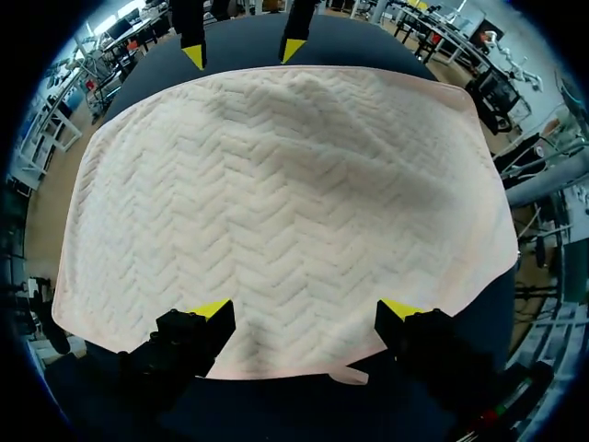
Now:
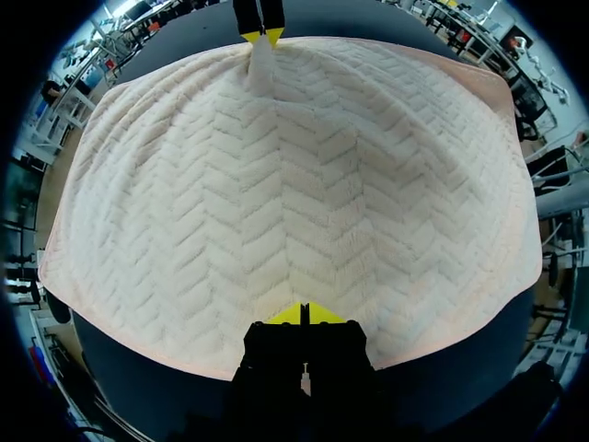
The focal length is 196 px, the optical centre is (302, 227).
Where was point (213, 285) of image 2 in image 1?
[242, 301]
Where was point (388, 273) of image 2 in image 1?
[379, 275]
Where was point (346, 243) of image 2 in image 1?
[344, 255]
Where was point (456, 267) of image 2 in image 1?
[434, 264]
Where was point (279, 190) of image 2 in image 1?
[288, 219]
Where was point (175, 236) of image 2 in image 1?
[201, 263]
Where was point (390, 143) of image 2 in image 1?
[372, 170]
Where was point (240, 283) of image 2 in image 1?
[265, 296]
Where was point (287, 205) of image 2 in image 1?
[296, 231]
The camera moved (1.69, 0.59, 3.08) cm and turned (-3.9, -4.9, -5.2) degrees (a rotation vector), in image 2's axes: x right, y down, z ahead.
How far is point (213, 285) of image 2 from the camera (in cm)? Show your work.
Same point in image 1: (242, 301)
Lens distortion: too large to triangulate
Depth by eye ~ 10.6 cm
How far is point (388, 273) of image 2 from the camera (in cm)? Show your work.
Same point in image 1: (379, 275)
Lens distortion: too large to triangulate
Depth by eye ~ 11.2 cm
